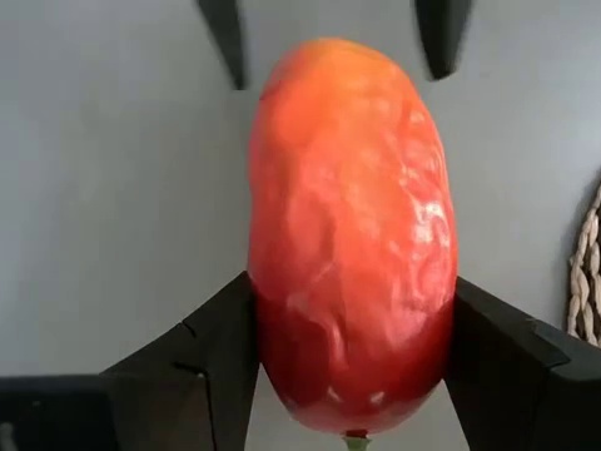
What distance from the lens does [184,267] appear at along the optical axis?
0.14 m

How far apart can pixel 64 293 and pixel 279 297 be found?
87 millimetres

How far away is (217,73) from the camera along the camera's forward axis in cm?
17.2

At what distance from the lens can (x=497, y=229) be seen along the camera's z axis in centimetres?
15.8

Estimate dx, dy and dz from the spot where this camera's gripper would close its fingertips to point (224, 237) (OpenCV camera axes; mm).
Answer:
(-42, -13, 36)

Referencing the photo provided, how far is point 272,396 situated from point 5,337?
8.2 cm

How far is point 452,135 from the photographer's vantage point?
0.17 m

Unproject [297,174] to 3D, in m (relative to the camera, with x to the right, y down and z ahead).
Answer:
(-0.001, -0.011, 0.087)

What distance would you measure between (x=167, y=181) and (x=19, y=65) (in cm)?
7.8

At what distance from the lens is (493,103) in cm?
18.3

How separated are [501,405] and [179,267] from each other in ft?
0.34

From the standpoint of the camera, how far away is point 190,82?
168 millimetres

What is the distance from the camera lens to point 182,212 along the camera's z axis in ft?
0.48

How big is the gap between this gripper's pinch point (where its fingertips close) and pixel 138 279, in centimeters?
7.3

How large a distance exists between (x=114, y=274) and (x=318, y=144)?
0.09 meters

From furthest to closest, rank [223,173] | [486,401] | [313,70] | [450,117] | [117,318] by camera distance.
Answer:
[450,117]
[223,173]
[117,318]
[313,70]
[486,401]

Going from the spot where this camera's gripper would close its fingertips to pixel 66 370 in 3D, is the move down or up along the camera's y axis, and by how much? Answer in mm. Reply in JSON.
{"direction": "down", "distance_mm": 26}

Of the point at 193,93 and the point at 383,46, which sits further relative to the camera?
the point at 383,46

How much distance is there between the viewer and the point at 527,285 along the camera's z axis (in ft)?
0.49

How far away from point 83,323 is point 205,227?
48 mm

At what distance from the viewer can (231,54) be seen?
113 millimetres

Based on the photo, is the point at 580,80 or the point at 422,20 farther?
the point at 580,80

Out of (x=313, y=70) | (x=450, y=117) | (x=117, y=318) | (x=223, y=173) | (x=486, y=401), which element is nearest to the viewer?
(x=486, y=401)

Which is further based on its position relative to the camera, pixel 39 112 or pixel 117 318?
pixel 39 112

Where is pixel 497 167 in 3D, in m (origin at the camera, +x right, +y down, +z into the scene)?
(0.084, -0.025, 0.169)

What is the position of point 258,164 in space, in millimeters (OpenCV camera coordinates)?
(-10, -15, 98)

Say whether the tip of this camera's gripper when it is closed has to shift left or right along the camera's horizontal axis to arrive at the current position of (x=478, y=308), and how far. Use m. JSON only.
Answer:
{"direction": "right", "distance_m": 0.020}
